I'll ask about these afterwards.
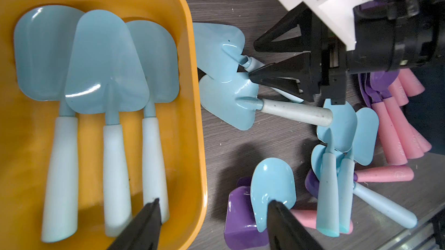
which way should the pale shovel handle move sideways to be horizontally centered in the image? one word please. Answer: left
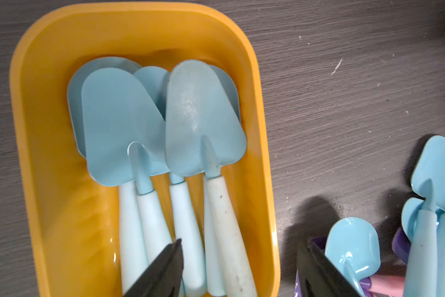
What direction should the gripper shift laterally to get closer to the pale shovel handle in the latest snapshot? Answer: left
